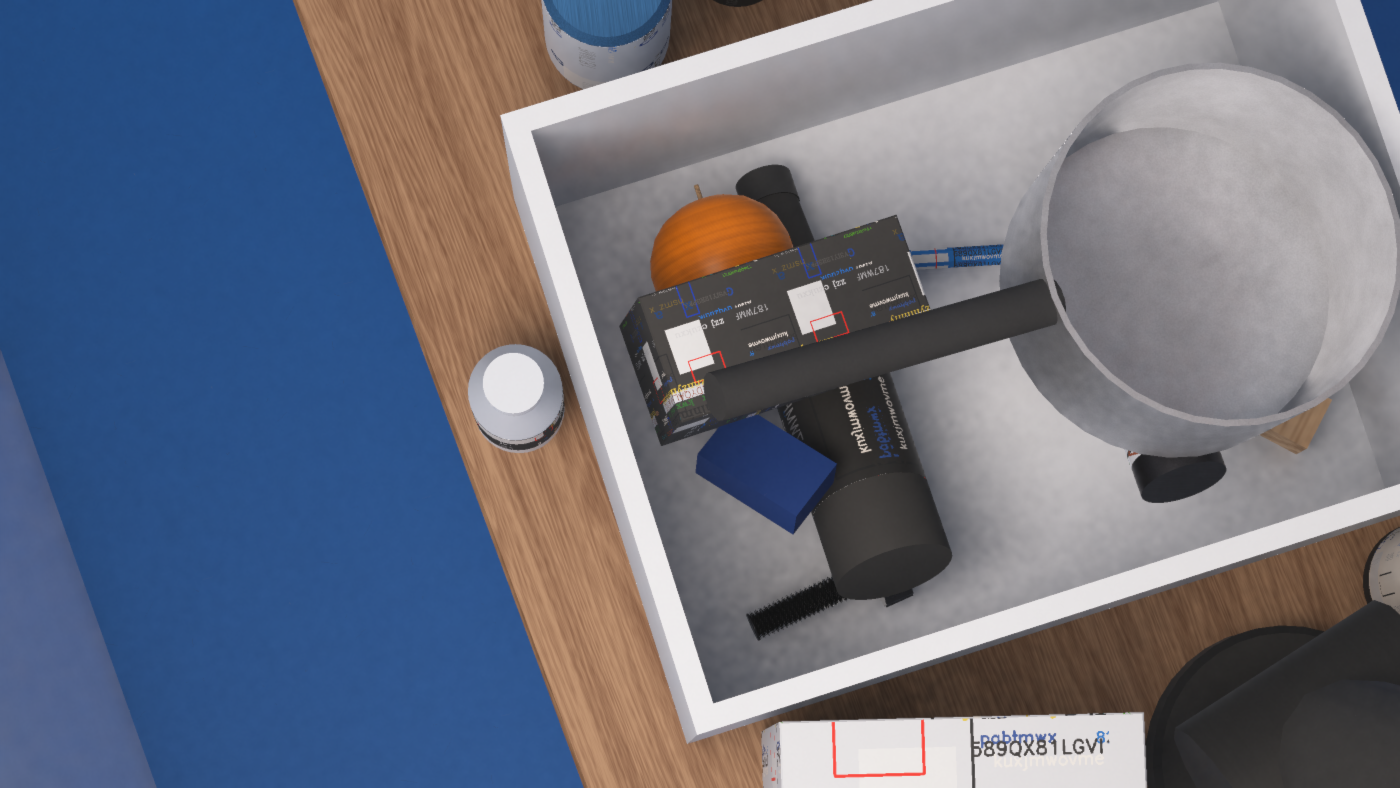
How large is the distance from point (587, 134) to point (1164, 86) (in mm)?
274

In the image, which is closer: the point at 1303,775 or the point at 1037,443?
the point at 1303,775

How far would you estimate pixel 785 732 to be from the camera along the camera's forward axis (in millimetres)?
1588

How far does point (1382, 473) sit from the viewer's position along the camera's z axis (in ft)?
5.918

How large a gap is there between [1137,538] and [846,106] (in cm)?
27.2

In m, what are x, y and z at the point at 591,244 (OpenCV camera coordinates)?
(-0.057, -0.079, 1.813)

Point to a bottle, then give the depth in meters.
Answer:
(516, 398), 1.699 meters

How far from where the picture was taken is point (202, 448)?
2667 millimetres

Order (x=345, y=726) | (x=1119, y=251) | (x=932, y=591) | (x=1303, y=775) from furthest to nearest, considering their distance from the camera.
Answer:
1. (x=345, y=726)
2. (x=932, y=591)
3. (x=1119, y=251)
4. (x=1303, y=775)

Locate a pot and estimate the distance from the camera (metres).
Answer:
[1162, 272], 1.657 metres

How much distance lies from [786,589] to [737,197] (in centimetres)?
21.3

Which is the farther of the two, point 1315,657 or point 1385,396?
point 1385,396

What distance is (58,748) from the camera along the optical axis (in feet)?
7.289

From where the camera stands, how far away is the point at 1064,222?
1.656 meters

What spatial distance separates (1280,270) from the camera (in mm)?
1666

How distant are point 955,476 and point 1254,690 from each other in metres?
0.237

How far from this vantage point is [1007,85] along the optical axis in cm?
182.9

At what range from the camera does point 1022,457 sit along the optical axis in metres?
1.805

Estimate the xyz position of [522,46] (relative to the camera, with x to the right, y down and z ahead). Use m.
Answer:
(-0.094, -0.184, 1.828)
